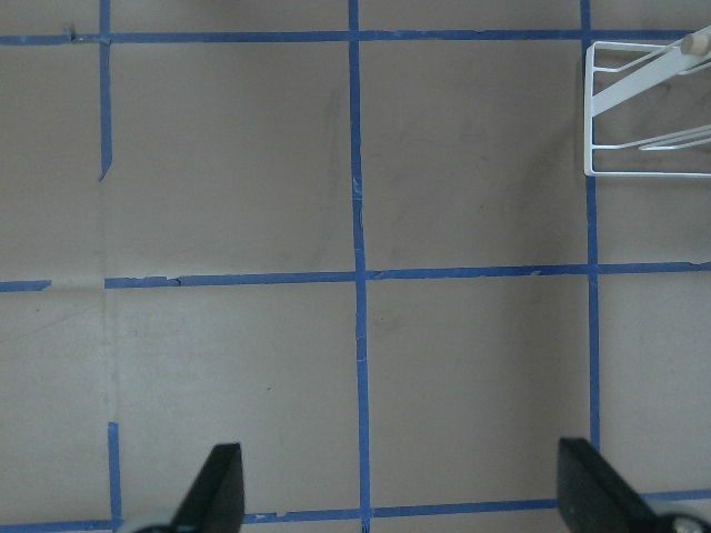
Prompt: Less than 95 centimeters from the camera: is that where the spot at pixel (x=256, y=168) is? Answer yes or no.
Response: Yes

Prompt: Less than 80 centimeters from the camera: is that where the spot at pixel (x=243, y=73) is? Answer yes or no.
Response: Yes

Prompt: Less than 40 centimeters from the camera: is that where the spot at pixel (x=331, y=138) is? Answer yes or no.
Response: No

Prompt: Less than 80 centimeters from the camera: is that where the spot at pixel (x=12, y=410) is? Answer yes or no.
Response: Yes

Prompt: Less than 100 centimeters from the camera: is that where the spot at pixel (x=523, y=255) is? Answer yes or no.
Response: Yes

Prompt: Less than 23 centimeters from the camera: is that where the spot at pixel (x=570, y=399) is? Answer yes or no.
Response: No

